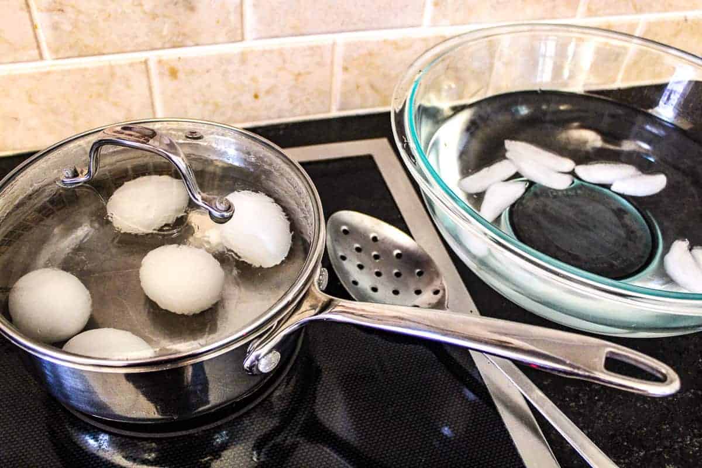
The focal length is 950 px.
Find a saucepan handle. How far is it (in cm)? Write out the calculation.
Position in the image: (495, 344)
Edges: (267, 337), (674, 372)
Size in pixels = sqrt((674 - 267)^2 + (372 - 337)^2) = 409 px
Actual size ≈ 21.1 cm
Depth = focal length * actual size / size in pixels = 950 * 21.1 / 409 = 49.0 cm
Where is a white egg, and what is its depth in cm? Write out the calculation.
Position in the image: (109, 344)
Edges: (64, 344), (152, 348)
Size in pixels = sqrt((152 - 64)^2 + (348 - 344)^2) = 88 px
Actual size ≈ 4.5 cm
Depth = focal length * actual size / size in pixels = 950 * 4.5 / 88 = 48.6 cm
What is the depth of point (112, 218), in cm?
55.2
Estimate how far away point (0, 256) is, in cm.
52.4
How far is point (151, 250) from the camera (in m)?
0.543
